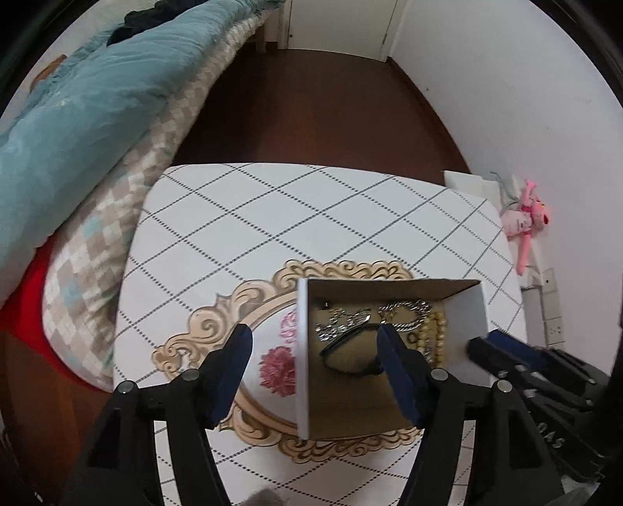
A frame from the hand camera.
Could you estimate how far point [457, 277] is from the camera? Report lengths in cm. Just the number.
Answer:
26.4
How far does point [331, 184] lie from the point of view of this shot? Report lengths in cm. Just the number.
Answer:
28.6
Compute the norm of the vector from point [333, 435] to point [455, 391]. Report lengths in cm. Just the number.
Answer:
10.5
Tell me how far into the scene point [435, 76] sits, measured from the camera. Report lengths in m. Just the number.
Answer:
0.946
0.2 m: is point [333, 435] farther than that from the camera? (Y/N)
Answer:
N
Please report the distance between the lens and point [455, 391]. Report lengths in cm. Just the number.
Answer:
6.5
